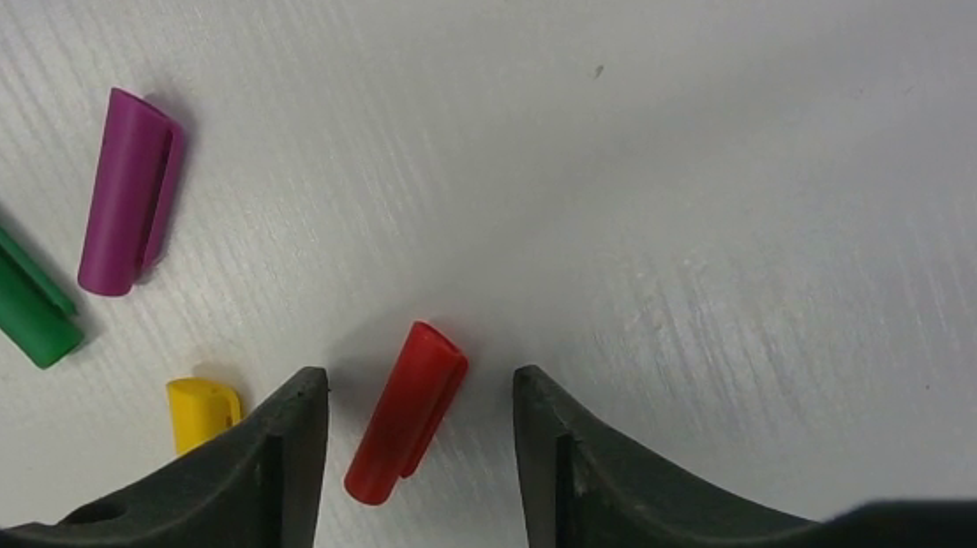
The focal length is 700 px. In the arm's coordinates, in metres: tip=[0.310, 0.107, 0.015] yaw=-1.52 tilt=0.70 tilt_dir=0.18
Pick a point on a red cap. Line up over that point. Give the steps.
Red cap: at (406, 413)
Spot straight below the gripper: (419, 382)
Error right in the picture ≈ -0.002 m
Error up in the picture ≈ -0.005 m
Picture right, in the arm's axes = (cos(yaw), sin(yaw)) = (cos(-1.52), sin(-1.52)) = (0.051, -0.999)
Picture up, in the arm's axes = (-sin(yaw), cos(yaw)) = (0.999, 0.051)
Move = error right · picture right + error up · picture up = -0.002 · (0.051, -0.999) + (-0.005) · (0.999, 0.051) = (-0.005, 0.002) m
New position = tip + move = (0.310, 0.107) + (-0.005, 0.002) = (0.305, 0.109) m
Distance to move = √((-0.005)² + 0.002²) = 0.005 m
Already lined up (within 0.02 m)? 0.005 < 0.02, so yes
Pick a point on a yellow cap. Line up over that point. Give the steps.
Yellow cap: at (201, 406)
Spot straight below the gripper: (419, 382)
Error right in the picture ≈ -0.046 m
Error up in the picture ≈ -0.005 m
Picture right, in the arm's axes = (cos(yaw), sin(yaw)) = (cos(-1.52), sin(-1.52)) = (0.051, -0.999)
Picture up, in the arm's axes = (-sin(yaw), cos(yaw)) = (0.999, 0.051)
Move = error right · picture right + error up · picture up = -0.046 · (0.051, -0.999) + (-0.005) · (0.999, 0.051) = (-0.007, 0.046) m
New position = tip + move = (0.310, 0.107) + (-0.007, 0.046) = (0.303, 0.153) m
Distance to move = √((-0.007)² + 0.046²) = 0.047 m
Already lined up (within 0.02 m)? 0.047 ≥ 0.02, so no
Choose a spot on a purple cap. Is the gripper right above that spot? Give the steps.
Purple cap: at (129, 214)
Spot straight below the gripper: (419, 382)
Error right in the picture ≈ -0.058 m
Error up in the picture ≈ 0.037 m
Picture right, in the arm's axes = (cos(yaw), sin(yaw)) = (cos(-1.52), sin(-1.52)) = (0.051, -0.999)
Picture up, in the arm's axes = (-sin(yaw), cos(yaw)) = (0.999, 0.051)
Move = error right · picture right + error up · picture up = -0.058 · (0.051, -0.999) + 0.037 · (0.999, 0.051) = (0.034, 0.060) m
New position = tip + move = (0.310, 0.107) + (0.034, 0.060) = (0.344, 0.167) m
Distance to move = √(0.034² + 0.060²) = 0.069 m
Lined up (within 0.02 m)? 0.069 ≥ 0.02, so no
